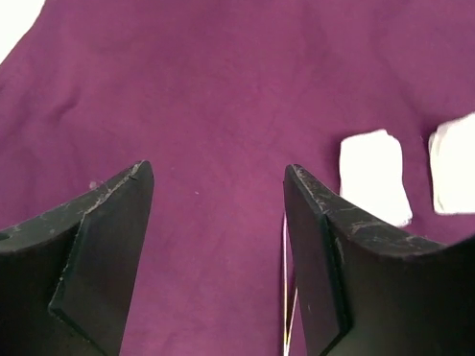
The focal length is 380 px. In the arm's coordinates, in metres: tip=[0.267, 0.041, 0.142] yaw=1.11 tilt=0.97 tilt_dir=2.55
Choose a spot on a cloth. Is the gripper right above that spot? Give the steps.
Cloth: pixel (216, 38)
Where the gripper would land: (191, 165)
Error right in the image ≈ 0.018 m
Error up in the image ≈ 0.093 m
Image right, in the arm's axes = (cos(yaw), sin(yaw)) = (cos(1.11), sin(1.11)) = (0.445, 0.896)
Image up, in the arm's axes = (-sin(yaw), cos(yaw)) = (-0.896, 0.445)
Move = error right · image right + error up · image up = 0.018 · (0.445, 0.896) + 0.093 · (-0.896, 0.445) = (-0.075, 0.058) m
New position = tip + move = (0.267, 0.041) + (-0.075, 0.058) = (0.192, 0.099) m
Length of the move = √((-0.075)² + 0.058²) = 0.095 m
Lined up (within 0.02 m)? 0.095 ≥ 0.02, so no
